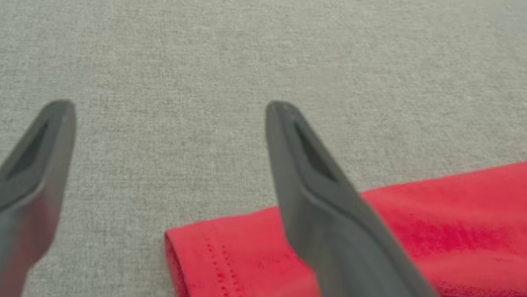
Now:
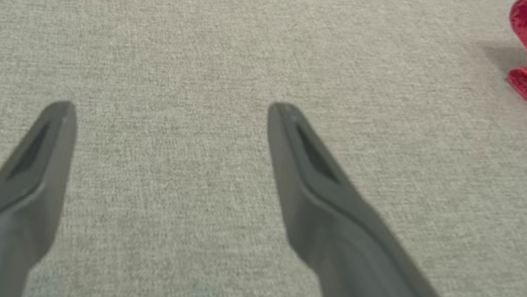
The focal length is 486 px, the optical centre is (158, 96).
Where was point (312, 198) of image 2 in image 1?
on the gripper
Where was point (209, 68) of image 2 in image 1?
hidden
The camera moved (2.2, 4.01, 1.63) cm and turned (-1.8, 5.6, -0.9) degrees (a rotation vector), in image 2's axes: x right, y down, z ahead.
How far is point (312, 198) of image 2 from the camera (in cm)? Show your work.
In image 1: it moves with the camera, so can't triangulate
Depth by eye ≈ 8.2 cm
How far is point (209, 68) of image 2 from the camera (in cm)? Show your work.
In image 1: hidden, so can't triangulate
Depth by eye ≈ 20.4 cm
